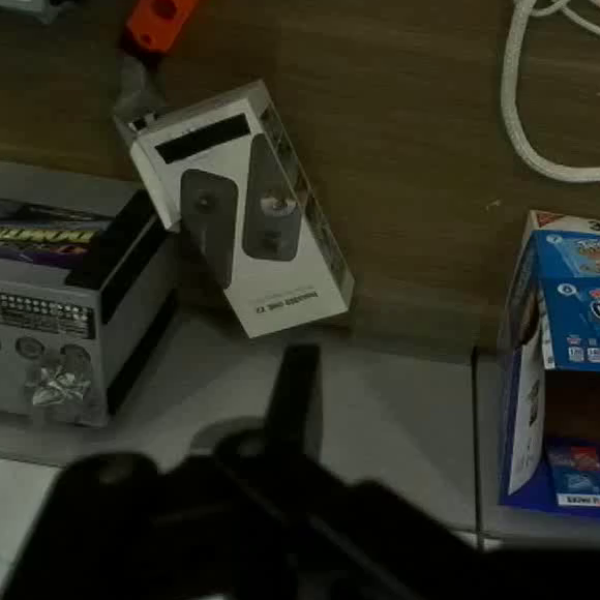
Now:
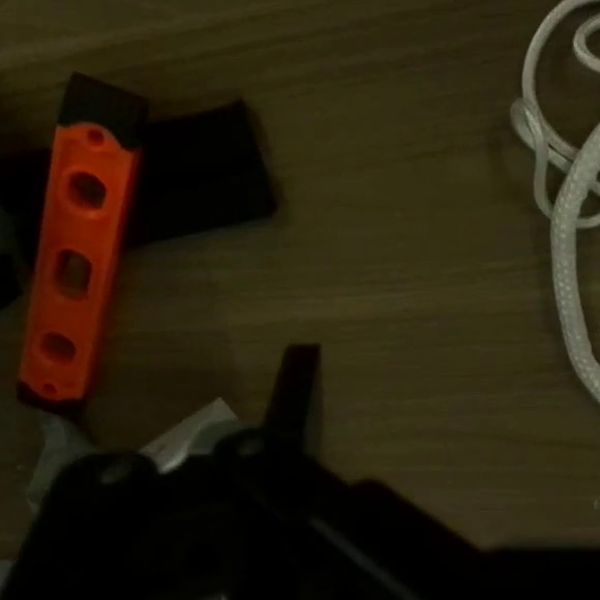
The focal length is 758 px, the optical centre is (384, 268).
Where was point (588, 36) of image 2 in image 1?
out of view
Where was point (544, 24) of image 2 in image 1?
out of view
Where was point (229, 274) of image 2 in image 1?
out of view
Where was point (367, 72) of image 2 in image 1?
out of view
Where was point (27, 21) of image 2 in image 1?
out of view
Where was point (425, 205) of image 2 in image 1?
out of view
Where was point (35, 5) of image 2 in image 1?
out of view
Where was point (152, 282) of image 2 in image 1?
out of view
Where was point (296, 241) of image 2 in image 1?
out of view
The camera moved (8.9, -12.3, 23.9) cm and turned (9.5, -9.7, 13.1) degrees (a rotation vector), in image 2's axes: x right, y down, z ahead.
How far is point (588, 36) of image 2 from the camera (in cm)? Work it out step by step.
In image 1: out of view, so can't triangulate
Depth by eye: about 37.1 cm
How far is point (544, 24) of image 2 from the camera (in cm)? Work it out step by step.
In image 1: out of view, so can't triangulate
Depth by eye: about 36.9 cm
